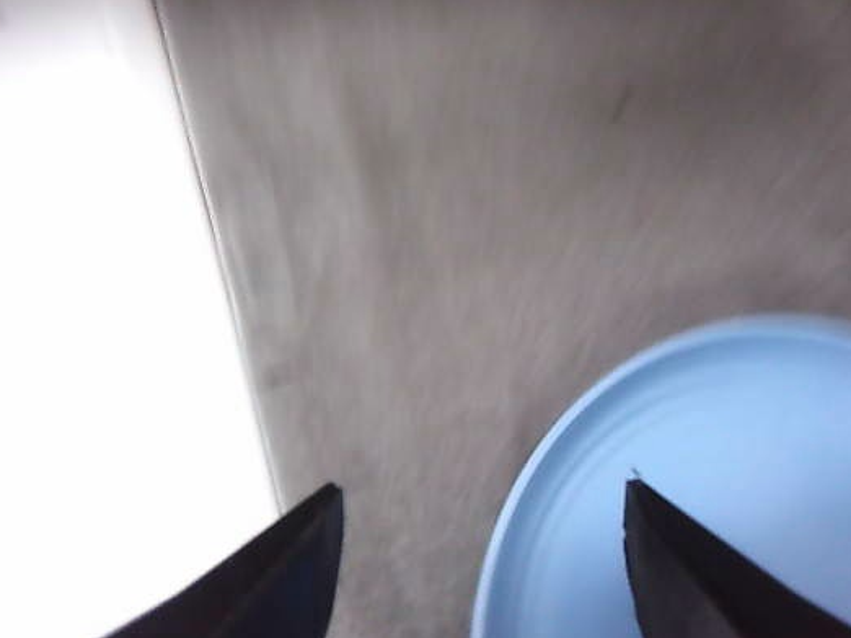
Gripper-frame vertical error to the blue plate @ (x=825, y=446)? 2.1 inches down
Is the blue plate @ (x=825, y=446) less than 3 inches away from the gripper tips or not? no
